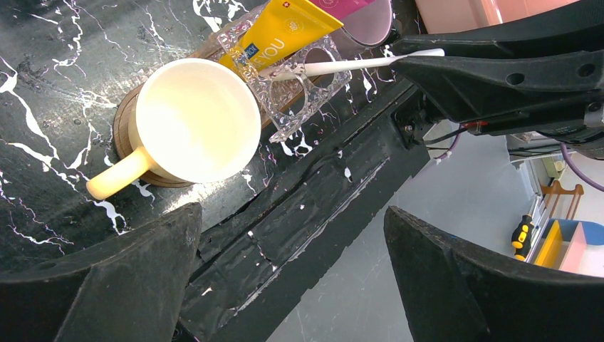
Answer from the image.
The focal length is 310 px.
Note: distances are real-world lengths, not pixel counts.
Going straight from point column 249, row 36 to point column 230, row 202 covers 18.3 cm.
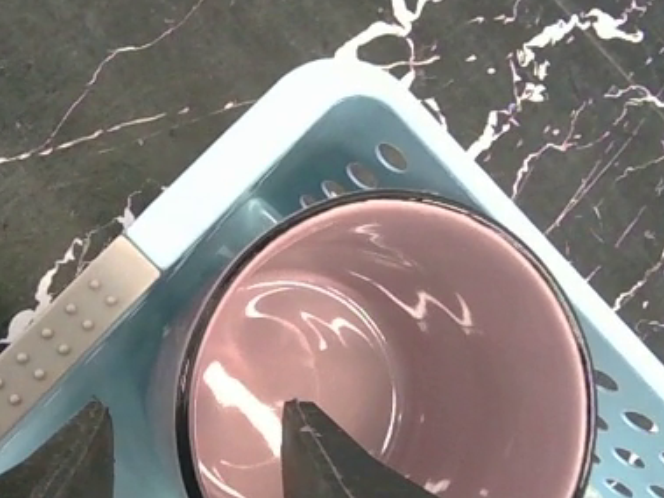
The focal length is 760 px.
Going straight from point column 654, row 153 to point column 410, row 179 covers 15.4 cm.
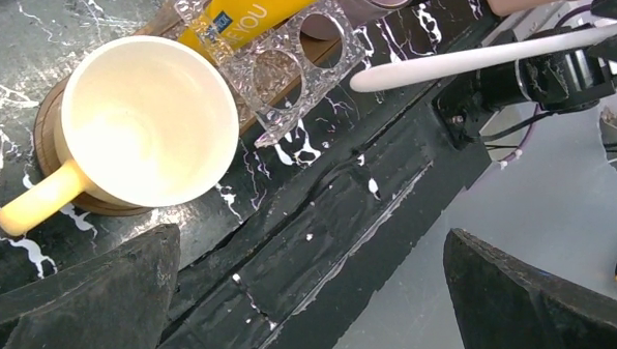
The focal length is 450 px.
Going straight from point column 268, row 21 to point column 45, row 228 covers 19.8 cm.
